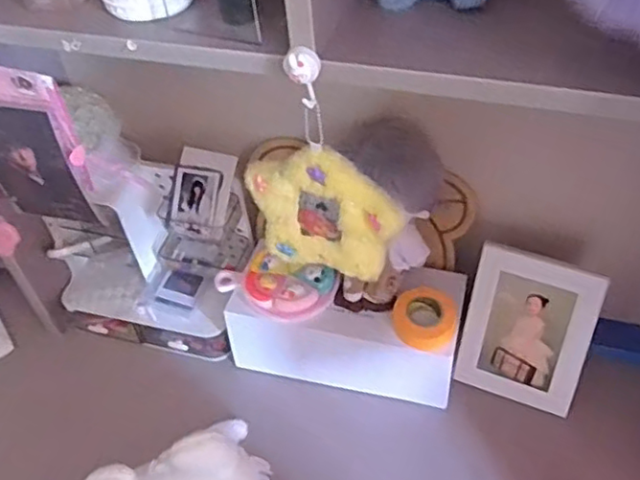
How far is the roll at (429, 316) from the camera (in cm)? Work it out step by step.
Edge pixels: (391, 319), (458, 319)
Actual size ≈ 7.9 cm
Size in the image = 458 - 391 = 67 px
Focal length ≈ 620 px
Depth = focal length * actual size / size in the image = 620 * 7.9 / 67 = 73.1 cm
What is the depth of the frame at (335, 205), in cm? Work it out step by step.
Edge pixels: (261, 215), (408, 215)
Actual size ≈ 12.9 cm
Size in the image = 408 - 261 = 147 px
Depth = focal length * actual size / size in the image = 620 * 12.9 / 147 = 54.4 cm
